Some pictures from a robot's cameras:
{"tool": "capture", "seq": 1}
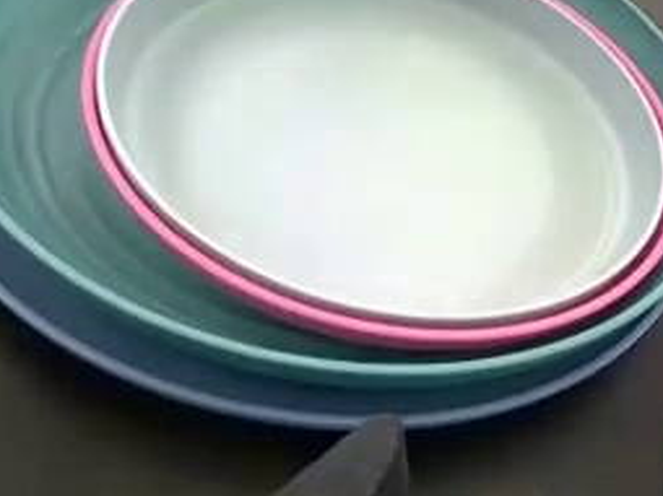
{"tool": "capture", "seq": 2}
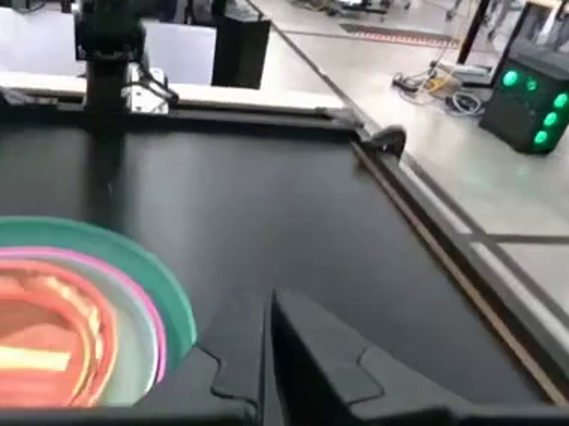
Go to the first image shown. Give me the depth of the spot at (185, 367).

Approx. 8.3 in.

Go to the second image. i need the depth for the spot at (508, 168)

Approx. 123.8 in.

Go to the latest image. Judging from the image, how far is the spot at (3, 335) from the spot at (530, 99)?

Approx. 143.8 in.

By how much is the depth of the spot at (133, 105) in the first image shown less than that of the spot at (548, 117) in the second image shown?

122.7 in.

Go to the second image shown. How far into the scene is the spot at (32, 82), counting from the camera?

Approx. 26.3 in.

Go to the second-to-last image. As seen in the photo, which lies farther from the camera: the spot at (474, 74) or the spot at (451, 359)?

The spot at (474, 74).

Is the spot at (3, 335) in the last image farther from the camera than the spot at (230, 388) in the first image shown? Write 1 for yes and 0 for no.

1

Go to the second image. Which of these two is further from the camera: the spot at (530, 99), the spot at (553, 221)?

The spot at (530, 99).

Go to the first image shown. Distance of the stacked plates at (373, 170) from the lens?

Approx. 10.6 in.

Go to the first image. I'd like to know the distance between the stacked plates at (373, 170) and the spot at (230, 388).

Approx. 3.6 in.

